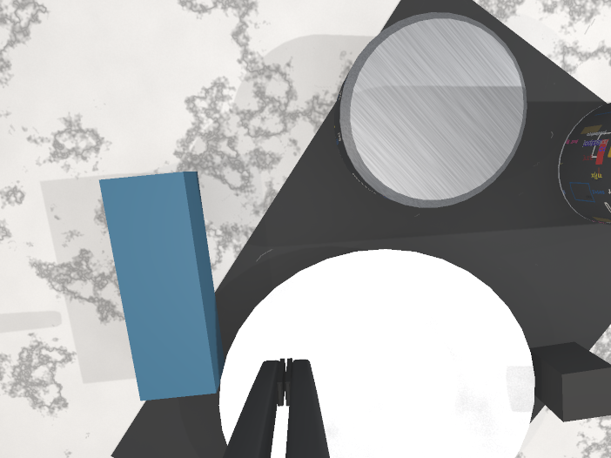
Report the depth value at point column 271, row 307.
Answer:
19.3 cm
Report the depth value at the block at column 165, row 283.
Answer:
18.0 cm
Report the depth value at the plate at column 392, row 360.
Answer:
21.2 cm
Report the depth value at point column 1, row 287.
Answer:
20.4 cm
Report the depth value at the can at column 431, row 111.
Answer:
16.0 cm
